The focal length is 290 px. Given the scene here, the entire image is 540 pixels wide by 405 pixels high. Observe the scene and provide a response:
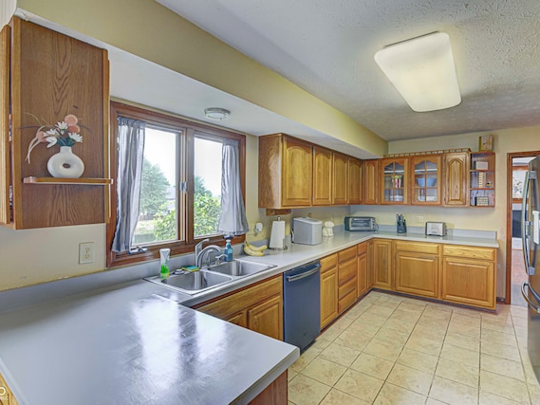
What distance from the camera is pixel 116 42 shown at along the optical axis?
4.08 ft

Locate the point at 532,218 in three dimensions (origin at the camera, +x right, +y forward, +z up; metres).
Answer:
(2.03, 2.12, -0.12)

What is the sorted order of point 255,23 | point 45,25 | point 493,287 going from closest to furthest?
point 45,25
point 255,23
point 493,287

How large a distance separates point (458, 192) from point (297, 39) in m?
3.23

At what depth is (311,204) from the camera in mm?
3212

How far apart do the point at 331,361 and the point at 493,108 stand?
9.34ft

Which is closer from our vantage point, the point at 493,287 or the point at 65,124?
the point at 65,124

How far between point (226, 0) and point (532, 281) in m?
2.90

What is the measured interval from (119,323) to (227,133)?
71.2 inches

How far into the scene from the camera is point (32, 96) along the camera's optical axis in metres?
1.12

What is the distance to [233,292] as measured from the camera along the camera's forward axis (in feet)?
6.18

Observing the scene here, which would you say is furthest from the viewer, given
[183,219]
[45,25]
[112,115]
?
[183,219]

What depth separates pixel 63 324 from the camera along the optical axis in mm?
1307

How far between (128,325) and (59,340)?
9.5 inches

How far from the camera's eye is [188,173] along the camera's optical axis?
2.36 metres

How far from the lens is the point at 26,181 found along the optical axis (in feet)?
3.60

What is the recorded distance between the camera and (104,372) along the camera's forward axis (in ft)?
3.13

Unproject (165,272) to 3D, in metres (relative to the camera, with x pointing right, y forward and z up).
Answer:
(-0.71, 2.00, -0.48)

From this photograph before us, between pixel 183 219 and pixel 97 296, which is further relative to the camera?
pixel 183 219

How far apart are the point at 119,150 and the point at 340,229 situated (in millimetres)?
3424

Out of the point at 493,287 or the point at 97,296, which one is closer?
the point at 97,296

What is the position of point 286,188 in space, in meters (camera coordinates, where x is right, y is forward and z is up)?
(0.16, 2.83, 0.14)

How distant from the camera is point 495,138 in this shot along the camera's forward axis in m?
3.63
